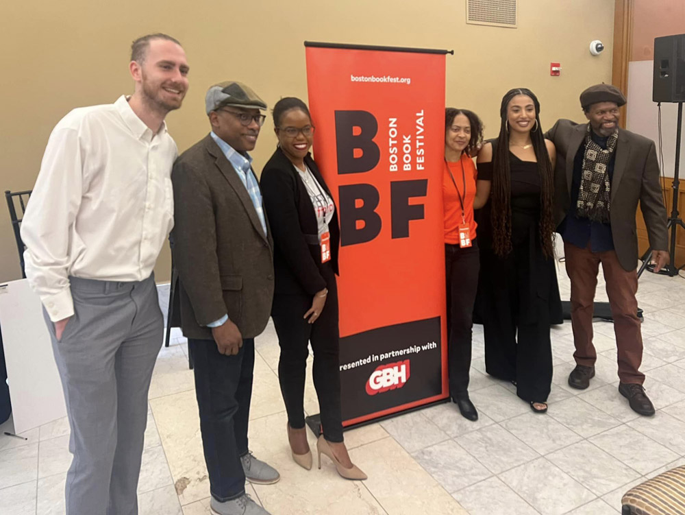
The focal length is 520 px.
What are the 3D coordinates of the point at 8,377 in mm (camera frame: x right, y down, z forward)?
(-1702, 611, 2674)

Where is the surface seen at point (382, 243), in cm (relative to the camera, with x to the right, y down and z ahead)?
(19, -7, 250)

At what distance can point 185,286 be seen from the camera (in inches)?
67.8

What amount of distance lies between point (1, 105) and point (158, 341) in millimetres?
2673

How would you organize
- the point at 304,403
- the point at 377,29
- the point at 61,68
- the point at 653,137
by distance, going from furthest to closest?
the point at 653,137
the point at 377,29
the point at 61,68
the point at 304,403

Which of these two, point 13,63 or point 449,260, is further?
point 13,63

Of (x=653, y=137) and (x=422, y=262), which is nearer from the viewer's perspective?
(x=422, y=262)

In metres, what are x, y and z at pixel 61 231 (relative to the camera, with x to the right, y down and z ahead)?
(-0.76, -0.07, 1.41)

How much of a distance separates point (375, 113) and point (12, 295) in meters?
2.07

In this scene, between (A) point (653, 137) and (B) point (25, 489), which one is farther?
(A) point (653, 137)

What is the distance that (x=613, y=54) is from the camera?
5.88 m

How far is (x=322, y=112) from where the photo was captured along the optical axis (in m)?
2.25

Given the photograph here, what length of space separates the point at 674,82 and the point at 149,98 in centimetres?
470

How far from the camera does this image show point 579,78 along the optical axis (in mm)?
5746

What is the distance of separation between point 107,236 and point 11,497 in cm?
151

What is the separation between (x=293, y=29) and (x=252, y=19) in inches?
13.3

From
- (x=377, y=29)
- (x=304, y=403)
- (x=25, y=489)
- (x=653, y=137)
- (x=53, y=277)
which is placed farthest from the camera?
(x=653, y=137)

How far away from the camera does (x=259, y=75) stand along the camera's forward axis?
4.11m

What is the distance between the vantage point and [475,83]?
5.11 m

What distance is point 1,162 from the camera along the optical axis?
3.49m

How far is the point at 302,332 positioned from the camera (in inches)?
83.8

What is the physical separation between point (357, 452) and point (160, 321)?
3.93 ft

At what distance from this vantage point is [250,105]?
5.67ft
